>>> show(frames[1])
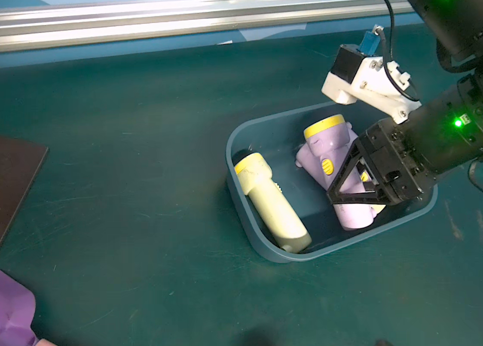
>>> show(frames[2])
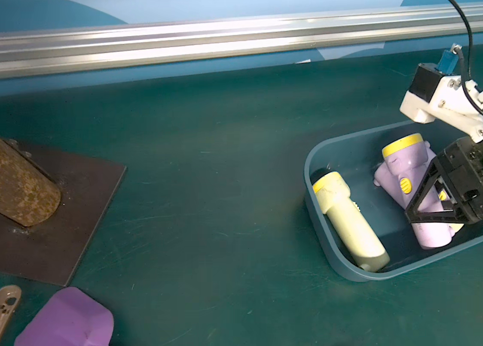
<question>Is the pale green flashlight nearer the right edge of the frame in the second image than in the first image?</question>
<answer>yes</answer>
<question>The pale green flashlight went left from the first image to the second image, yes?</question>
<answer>no</answer>
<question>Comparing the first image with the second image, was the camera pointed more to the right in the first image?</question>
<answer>yes</answer>
